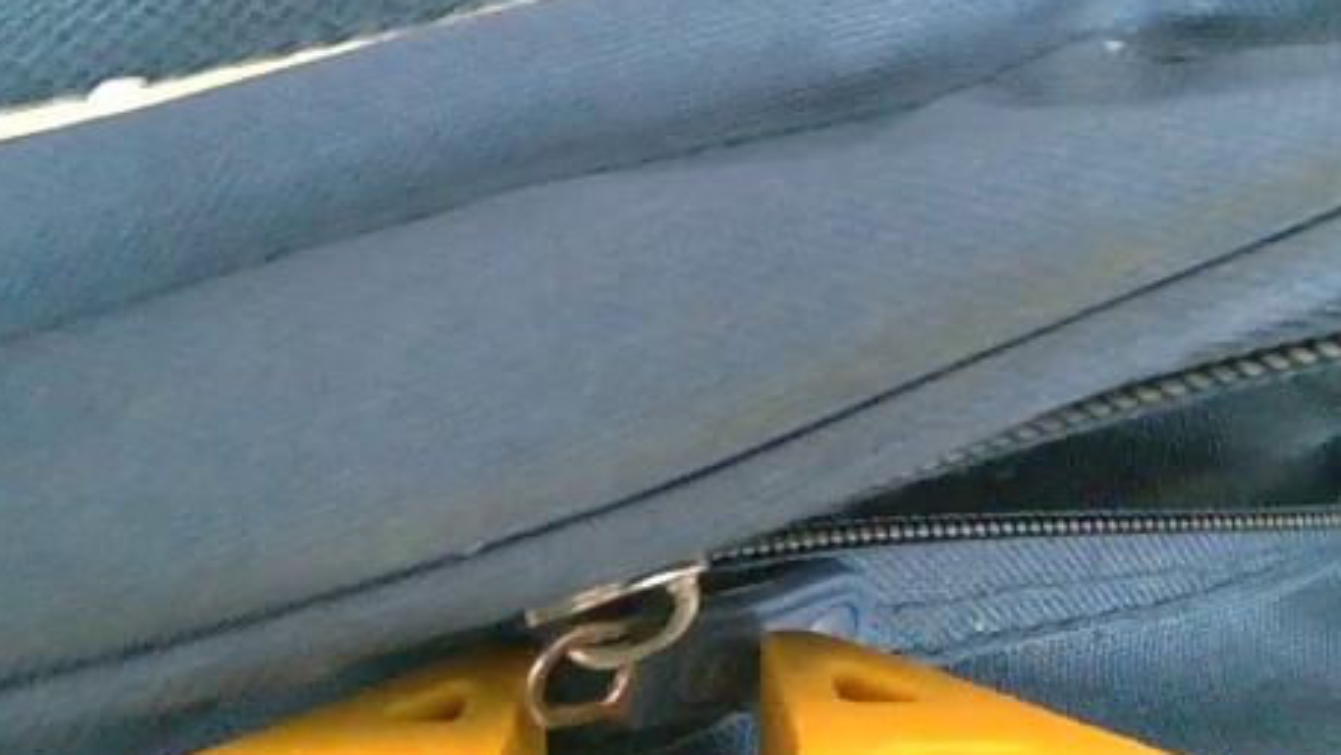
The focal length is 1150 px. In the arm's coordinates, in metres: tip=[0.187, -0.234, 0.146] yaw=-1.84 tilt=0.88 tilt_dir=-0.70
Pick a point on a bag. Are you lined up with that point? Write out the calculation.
Bag: pixel (1006, 319)
Going straight down, the gripper lands at: (640, 689)
Error right in the picture ≈ 0.009 m
Error up in the picture ≈ 0.023 m
Picture right, in the arm's axes = (cos(yaw), sin(yaw)) = (cos(-1.84), sin(-1.84)) = (-0.266, -0.964)
Picture up, in the arm's axes = (-sin(yaw), cos(yaw)) = (0.964, -0.266)
Move = error right · picture right + error up · picture up = 0.009 · (-0.266, -0.964) + 0.023 · (0.964, -0.266) = (0.020, -0.015) m
Goal = tip + move = (0.187, -0.234) + (0.020, -0.015) = (0.207, -0.249) m
Length of the move = √(0.020² + (-0.015)²) = 0.025 m
Lined up (within 0.02 m)? 0.025 ≥ 0.02, so no
